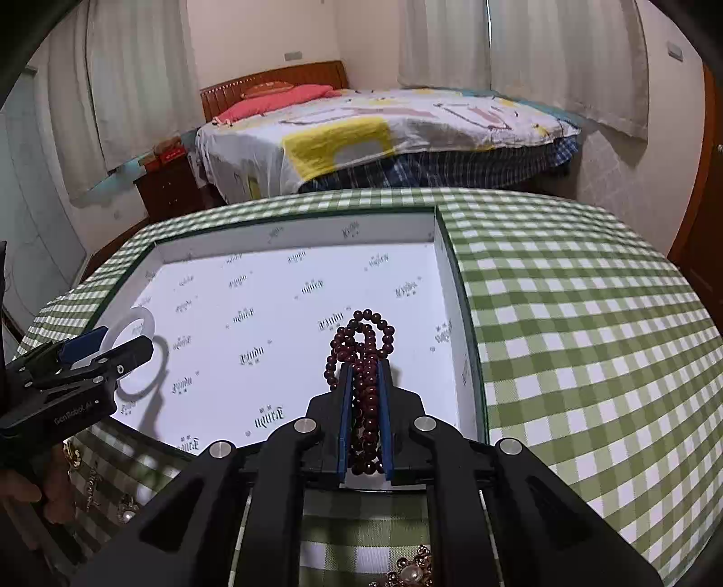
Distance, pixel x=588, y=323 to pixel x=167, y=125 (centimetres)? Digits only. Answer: 255.6
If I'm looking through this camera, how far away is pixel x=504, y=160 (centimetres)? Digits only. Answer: 70.6
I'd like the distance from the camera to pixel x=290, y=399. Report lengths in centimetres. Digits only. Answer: 15.0
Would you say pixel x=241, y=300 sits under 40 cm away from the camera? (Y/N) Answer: Y
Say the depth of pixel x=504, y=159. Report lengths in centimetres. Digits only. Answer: 70.3
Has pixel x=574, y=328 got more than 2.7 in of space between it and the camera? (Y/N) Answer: Y
